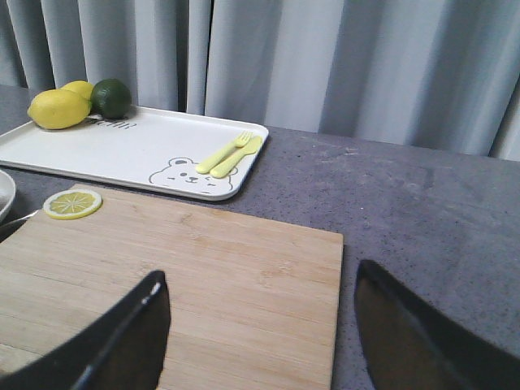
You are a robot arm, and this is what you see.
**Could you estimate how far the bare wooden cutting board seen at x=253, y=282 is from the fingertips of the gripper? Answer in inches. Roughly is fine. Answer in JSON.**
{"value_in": 10}

